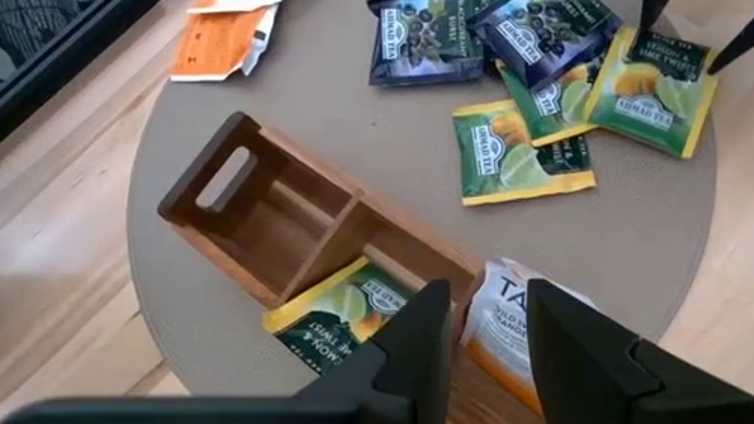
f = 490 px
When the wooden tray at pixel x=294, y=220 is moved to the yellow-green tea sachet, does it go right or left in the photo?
right
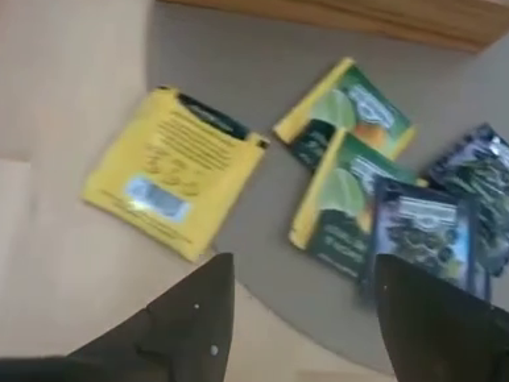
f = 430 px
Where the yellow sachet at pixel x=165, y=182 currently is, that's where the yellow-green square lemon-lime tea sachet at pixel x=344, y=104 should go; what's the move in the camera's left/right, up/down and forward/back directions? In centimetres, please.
9.7 cm to the left; 4.9 cm down; 4.8 cm back
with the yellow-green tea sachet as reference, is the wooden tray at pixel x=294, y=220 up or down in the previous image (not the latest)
down
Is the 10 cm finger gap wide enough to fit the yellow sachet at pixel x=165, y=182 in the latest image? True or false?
true
